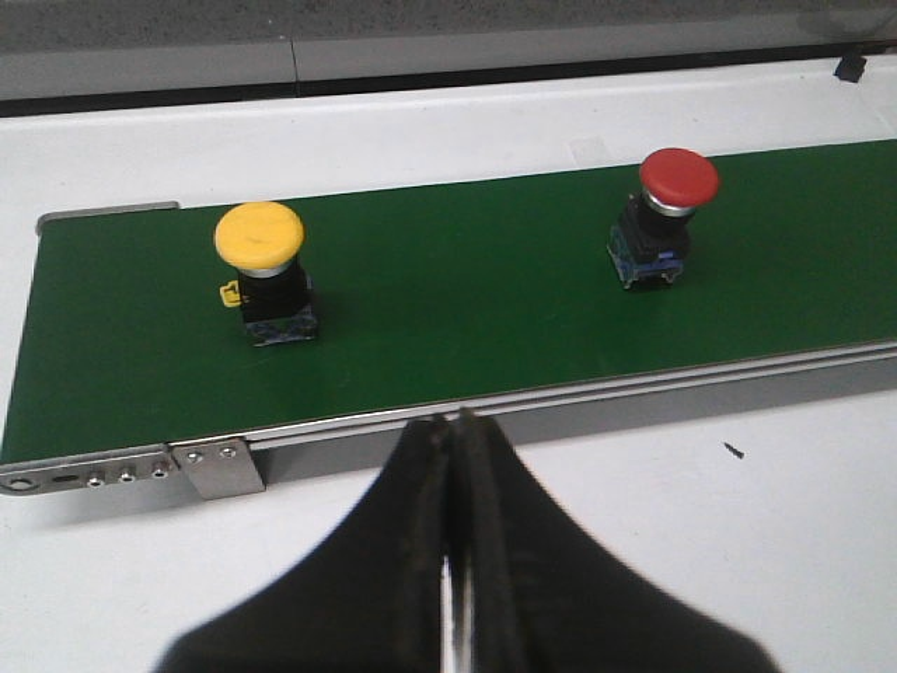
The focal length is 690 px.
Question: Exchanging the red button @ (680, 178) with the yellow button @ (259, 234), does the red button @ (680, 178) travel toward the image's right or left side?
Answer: left

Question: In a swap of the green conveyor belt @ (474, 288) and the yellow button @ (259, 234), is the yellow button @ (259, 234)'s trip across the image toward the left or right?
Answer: right

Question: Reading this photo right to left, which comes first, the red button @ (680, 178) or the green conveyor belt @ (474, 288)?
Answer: the red button

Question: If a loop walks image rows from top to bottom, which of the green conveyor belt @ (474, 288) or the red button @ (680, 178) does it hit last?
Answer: the green conveyor belt

